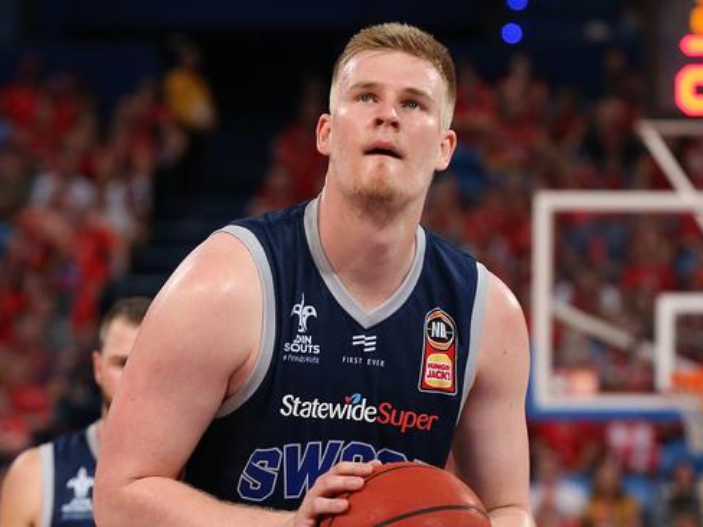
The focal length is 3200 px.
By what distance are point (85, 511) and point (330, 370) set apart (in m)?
3.36

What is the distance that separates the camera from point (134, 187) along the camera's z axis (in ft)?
96.2

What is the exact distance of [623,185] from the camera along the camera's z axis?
2718cm

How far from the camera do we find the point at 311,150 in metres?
30.5

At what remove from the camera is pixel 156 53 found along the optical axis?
107 ft

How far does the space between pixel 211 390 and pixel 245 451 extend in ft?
0.99

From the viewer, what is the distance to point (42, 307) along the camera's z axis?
26.6m

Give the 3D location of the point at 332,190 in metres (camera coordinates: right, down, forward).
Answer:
(-0.04, -0.16, 7.04)

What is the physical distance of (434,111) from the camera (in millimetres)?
6949

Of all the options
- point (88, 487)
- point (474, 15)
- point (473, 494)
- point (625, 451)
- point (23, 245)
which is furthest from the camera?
point (474, 15)

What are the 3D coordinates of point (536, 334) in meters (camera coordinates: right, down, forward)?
(1.15, 0.44, 19.84)

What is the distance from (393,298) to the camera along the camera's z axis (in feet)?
23.3

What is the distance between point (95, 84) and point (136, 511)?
26122 mm

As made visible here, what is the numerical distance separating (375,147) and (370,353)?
475 mm

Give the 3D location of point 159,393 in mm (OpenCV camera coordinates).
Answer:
(-389, 263, 6470)

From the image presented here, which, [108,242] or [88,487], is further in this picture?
[108,242]

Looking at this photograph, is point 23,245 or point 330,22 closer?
point 23,245

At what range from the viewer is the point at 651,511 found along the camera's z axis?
20.7 meters

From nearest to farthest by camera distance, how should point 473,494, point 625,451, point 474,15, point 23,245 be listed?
point 473,494
point 625,451
point 23,245
point 474,15

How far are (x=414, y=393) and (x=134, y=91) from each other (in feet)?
83.2

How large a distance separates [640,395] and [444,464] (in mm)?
12536

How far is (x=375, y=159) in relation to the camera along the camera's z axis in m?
6.71
